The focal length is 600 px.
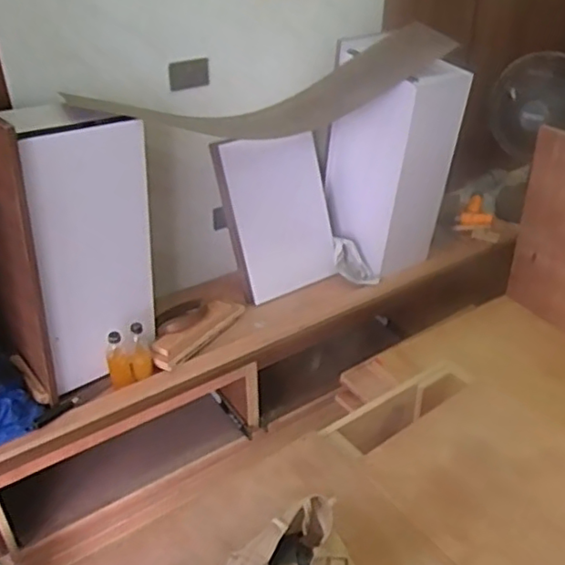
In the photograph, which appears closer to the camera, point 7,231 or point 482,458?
point 482,458

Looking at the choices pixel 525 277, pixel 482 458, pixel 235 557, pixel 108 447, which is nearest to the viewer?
pixel 235 557

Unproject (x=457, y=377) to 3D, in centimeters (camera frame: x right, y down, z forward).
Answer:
(38.4, 20.8, 132.0)

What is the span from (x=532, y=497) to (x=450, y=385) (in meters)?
0.312

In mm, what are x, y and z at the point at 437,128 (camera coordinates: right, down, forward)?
(425, -420, 1639)

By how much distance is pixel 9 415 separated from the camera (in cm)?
139.4

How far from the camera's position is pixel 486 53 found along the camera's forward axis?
212.3 cm

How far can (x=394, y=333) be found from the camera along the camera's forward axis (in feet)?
7.160

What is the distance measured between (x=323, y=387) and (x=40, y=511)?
3.049ft

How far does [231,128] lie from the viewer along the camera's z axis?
1.678 metres

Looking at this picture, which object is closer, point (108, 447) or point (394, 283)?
point (108, 447)

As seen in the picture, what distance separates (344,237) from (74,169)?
898mm

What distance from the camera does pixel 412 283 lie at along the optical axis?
2048mm

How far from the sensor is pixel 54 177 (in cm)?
128.6

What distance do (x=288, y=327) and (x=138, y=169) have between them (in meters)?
0.648

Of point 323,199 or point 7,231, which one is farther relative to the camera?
point 323,199

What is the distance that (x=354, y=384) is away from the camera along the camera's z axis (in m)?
1.767

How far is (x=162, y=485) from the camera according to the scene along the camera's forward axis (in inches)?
67.68

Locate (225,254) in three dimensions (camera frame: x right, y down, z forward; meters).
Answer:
(-0.180, -0.088, 1.897)

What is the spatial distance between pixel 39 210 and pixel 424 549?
1.016m

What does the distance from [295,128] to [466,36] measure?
2.493ft

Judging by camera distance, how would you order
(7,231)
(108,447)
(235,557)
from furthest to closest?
1. (108,447)
2. (7,231)
3. (235,557)

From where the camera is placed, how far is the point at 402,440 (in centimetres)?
114.7
